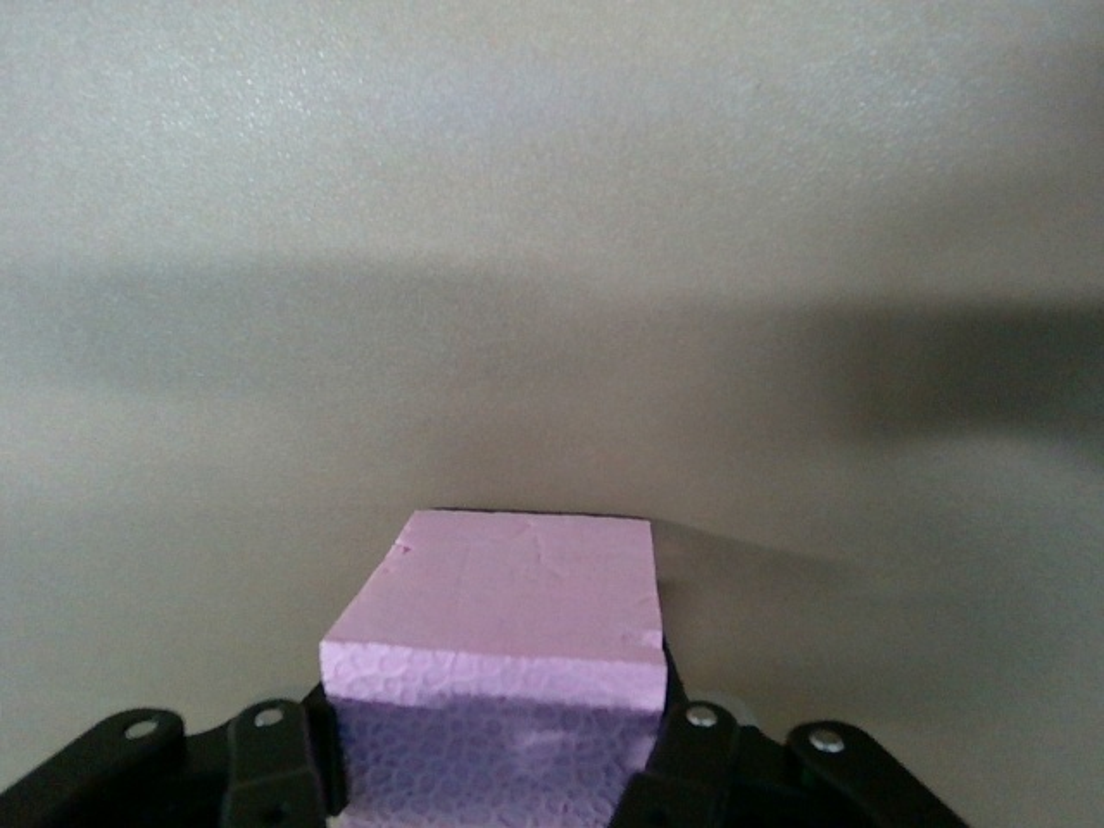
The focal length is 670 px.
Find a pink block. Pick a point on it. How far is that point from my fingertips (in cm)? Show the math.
Where the fingertips would meet: pixel (515, 674), depth ≈ 16.4 cm
Pink block: pixel (495, 668), depth ≈ 11.1 cm
Forward = object depth - fingertip depth = 11.1 - 16.4 = -5.3 cm
Right of the fingertips ≈ 0.0 cm
Down from the fingertips ≈ -2.1 cm
Distance = sqrt(forward^2 + right^2 + down^2) = sqrt((-5.3)^2 + 0.0^2 + (-2.1)^2) = 5.7 cm
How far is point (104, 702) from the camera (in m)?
0.201
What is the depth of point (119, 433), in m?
0.176
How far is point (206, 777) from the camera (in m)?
0.105
